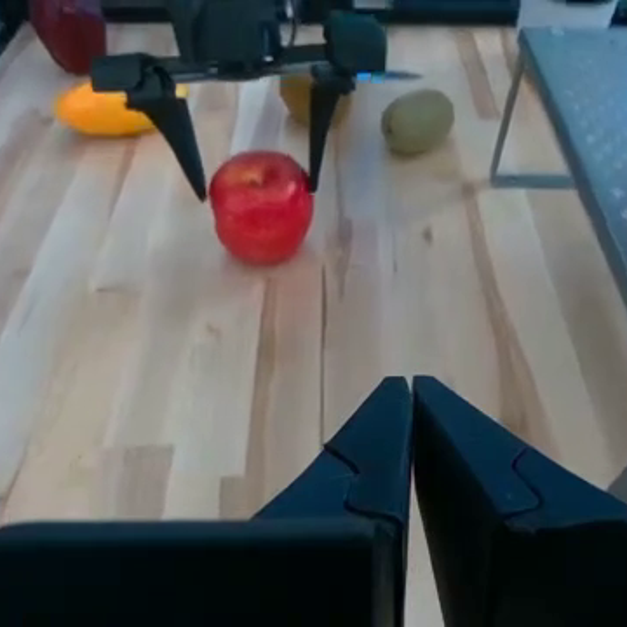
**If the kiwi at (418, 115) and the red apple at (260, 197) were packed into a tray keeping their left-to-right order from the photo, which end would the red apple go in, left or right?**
left

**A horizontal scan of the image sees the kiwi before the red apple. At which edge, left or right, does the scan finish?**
left

